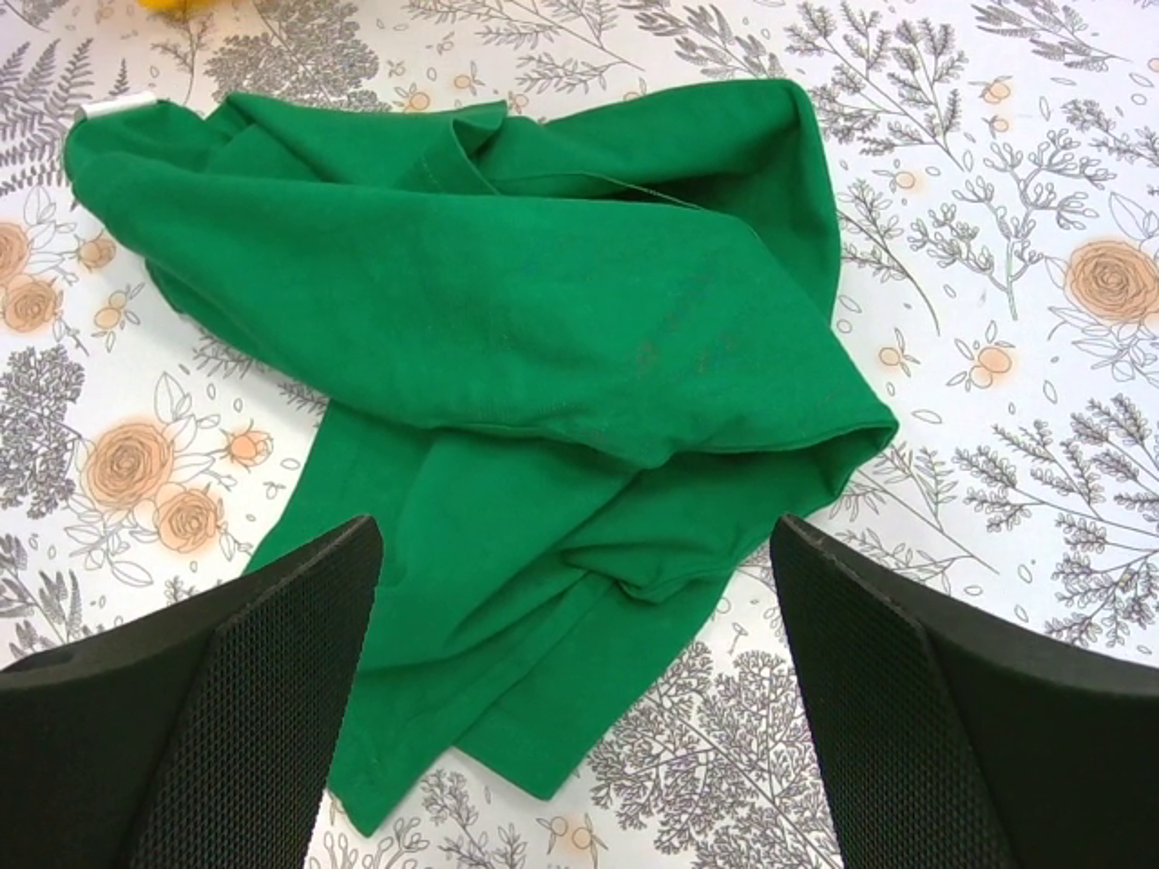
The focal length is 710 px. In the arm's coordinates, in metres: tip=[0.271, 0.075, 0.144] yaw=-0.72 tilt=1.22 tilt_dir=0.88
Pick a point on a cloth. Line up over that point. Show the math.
Cloth: at (556, 324)
Spot straight below the gripper: (601, 606)
Error right in the picture ≈ -0.011 m
Error up in the picture ≈ 0.086 m
Picture right, in the arm's axes = (cos(yaw), sin(yaw)) = (cos(-0.72), sin(-0.72)) = (0.752, -0.659)
Picture up, in the arm's axes = (-sin(yaw), cos(yaw)) = (0.659, 0.752)
Move = error right * picture right + error up * picture up = -0.011 * (0.752, -0.659) + 0.086 * (0.659, 0.752) = (0.048, 0.072) m
New position = tip + move = (0.271, 0.075) + (0.048, 0.072) = (0.319, 0.147) m
Distance to move = sqrt(0.048^2 + 0.072^2) = 0.087 m
Lined up before the move (within 0.02 m)? 0.087 >= 0.02, so no
